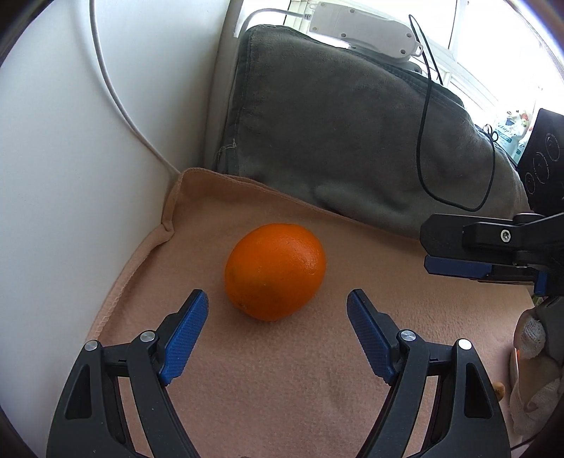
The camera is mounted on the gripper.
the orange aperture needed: 2.9 inches
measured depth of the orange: 5.0 inches
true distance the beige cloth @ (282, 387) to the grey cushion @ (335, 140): 8.8 inches
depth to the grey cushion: 8.1 inches
